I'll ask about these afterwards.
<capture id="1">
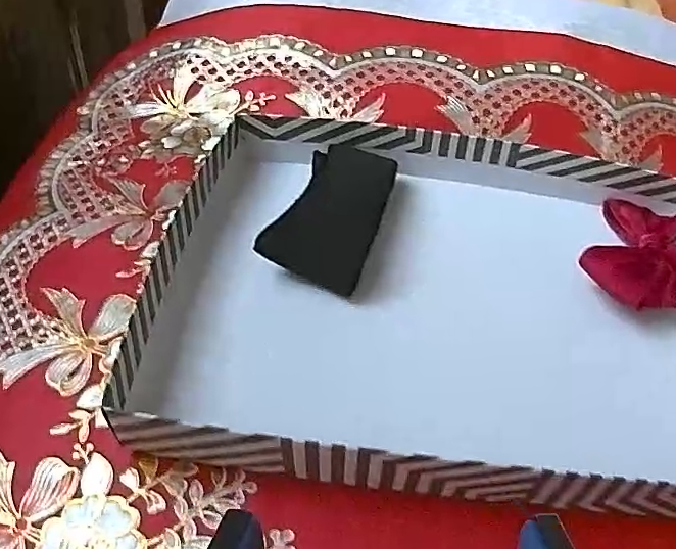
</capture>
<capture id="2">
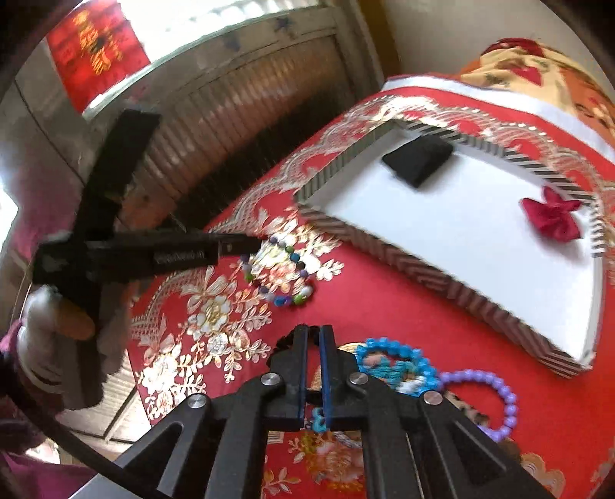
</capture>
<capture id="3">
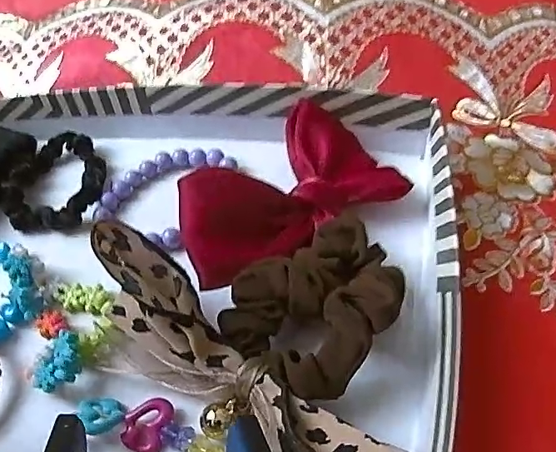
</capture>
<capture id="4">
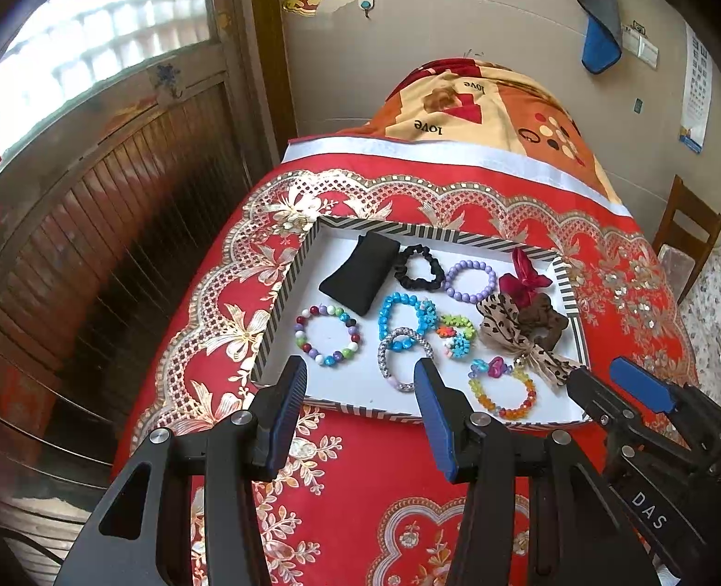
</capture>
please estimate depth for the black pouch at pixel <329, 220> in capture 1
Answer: ~33.3 cm
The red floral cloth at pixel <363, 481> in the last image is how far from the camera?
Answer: ~20.4 cm
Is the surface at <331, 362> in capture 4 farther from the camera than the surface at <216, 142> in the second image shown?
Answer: nope
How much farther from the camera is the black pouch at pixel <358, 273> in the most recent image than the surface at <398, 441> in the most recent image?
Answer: ~7.7 cm
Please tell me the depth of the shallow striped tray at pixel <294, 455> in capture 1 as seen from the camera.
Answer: ~23.8 cm
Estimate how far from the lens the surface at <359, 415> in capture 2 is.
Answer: ~6.4 cm
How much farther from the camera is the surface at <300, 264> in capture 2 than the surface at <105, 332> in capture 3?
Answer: 5.0 cm
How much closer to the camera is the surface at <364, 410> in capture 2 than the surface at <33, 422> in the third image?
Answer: 11.2 cm
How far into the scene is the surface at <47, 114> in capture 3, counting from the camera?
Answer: ~27.1 cm
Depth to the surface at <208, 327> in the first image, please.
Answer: ~31.6 cm
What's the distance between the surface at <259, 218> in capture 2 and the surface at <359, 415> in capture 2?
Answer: ~28.8 cm
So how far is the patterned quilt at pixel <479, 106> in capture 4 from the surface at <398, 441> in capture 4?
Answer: ~58.2 cm
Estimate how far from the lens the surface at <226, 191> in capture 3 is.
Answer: ~19.8 cm
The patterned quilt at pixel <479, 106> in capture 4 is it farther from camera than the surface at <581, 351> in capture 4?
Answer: yep
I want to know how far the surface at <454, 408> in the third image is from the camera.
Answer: ~14.3 cm
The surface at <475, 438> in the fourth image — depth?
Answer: ~7.1 cm
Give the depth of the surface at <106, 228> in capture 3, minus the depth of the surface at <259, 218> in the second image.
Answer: -15.0 cm
